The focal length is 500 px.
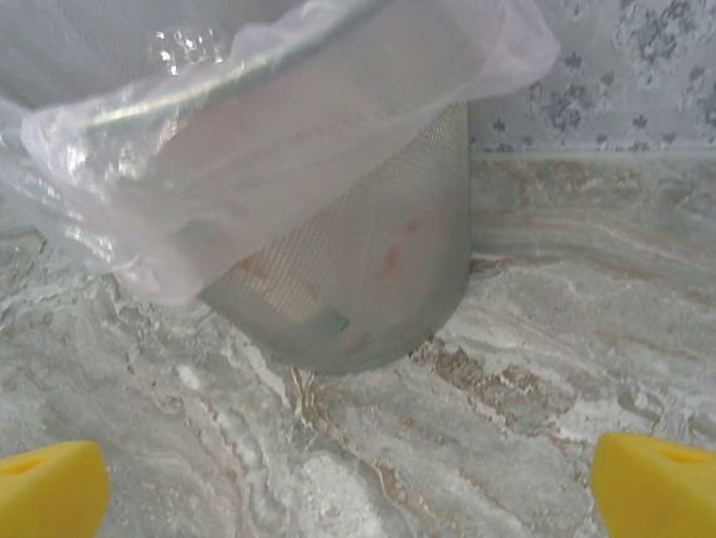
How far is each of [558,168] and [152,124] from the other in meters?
0.383

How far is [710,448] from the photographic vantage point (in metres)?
0.301

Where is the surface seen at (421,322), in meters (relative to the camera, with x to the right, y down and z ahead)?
(0.046, 0.039, 0.362)

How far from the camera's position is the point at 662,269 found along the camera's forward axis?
368 mm

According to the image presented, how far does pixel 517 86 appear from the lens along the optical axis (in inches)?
8.87

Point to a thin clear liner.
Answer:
(190, 159)

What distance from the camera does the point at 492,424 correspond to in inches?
13.38

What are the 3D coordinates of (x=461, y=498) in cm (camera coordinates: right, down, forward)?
(6.7, 14.9, 32.0)

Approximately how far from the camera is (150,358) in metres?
0.444

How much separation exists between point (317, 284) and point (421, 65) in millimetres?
139

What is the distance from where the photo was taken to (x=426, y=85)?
0.601 feet

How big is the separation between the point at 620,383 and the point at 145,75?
382 mm

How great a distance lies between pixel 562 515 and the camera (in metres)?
0.301

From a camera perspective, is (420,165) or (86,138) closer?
(86,138)

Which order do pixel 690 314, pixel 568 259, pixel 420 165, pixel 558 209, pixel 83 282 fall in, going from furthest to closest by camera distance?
pixel 83 282
pixel 558 209
pixel 568 259
pixel 690 314
pixel 420 165

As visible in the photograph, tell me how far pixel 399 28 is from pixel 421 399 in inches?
10.56

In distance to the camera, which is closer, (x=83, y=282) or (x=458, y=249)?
(x=458, y=249)

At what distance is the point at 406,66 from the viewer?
170 millimetres
